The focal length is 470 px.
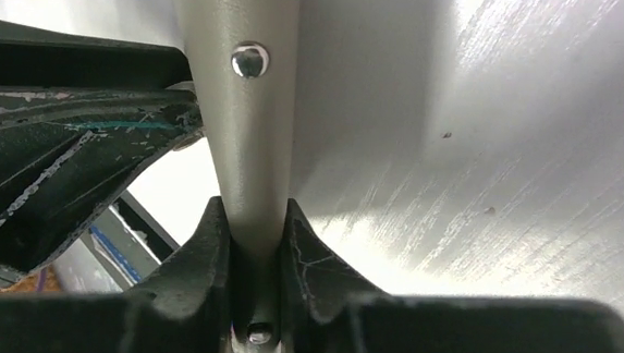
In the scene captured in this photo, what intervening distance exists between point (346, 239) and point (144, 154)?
7.2 cm

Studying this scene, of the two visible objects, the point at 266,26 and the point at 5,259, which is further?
the point at 5,259

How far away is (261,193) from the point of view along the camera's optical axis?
0.338 feet

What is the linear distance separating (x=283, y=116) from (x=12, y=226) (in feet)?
0.322

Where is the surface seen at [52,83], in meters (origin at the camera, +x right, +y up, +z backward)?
(-0.087, 0.031, -0.149)

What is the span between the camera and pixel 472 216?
121 millimetres

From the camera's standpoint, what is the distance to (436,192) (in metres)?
0.125

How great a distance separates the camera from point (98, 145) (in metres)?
0.136

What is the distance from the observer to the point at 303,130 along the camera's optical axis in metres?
0.146

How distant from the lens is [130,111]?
133 mm

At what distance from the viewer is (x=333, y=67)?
0.410ft

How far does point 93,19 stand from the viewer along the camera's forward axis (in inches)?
7.97

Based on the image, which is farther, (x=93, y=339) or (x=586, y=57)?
(x=586, y=57)

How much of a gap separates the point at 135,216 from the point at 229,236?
0.214m

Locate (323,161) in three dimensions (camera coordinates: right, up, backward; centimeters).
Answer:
(0.3, 0.5, -14.7)

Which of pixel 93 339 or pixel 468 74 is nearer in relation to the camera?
pixel 93 339

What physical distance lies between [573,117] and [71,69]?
0.143 meters
